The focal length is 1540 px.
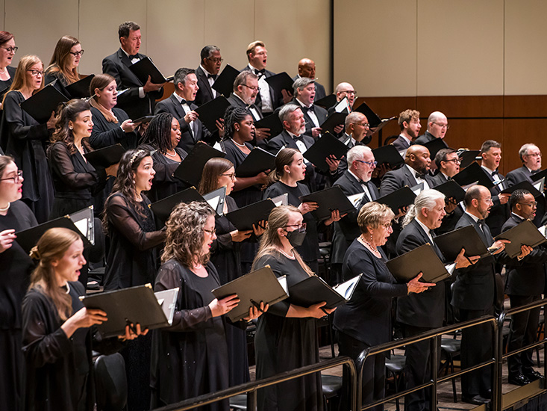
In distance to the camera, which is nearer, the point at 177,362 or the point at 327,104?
the point at 177,362

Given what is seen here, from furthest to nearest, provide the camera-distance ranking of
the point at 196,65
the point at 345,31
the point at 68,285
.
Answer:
the point at 345,31, the point at 196,65, the point at 68,285

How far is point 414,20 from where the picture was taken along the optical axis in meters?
20.8

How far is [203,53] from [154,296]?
8389 mm

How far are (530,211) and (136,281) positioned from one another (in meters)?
4.92

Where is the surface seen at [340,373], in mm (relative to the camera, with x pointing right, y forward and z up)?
(456, 10451, -1137)

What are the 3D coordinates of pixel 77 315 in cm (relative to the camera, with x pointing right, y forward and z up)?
(-65, 514, -37)

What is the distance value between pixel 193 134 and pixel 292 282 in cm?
389

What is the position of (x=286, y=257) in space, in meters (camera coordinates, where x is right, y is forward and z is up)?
(0.06, 7.38, -0.25)

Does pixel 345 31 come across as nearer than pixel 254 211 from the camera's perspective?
No

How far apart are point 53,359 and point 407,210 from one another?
5448 millimetres

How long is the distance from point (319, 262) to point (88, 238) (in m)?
6.15

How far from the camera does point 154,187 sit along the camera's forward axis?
9.24m

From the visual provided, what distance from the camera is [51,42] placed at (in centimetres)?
1421

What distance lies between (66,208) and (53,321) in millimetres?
3002

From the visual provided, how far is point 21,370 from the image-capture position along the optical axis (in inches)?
222

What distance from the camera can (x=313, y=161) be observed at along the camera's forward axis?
10.7 meters

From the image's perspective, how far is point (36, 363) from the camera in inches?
200

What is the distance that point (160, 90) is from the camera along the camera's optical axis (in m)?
11.6

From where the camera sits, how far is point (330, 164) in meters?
10.7

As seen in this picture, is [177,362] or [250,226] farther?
[250,226]

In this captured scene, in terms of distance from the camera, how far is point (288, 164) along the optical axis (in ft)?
31.4

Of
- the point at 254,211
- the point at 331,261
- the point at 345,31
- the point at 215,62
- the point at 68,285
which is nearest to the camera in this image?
the point at 68,285
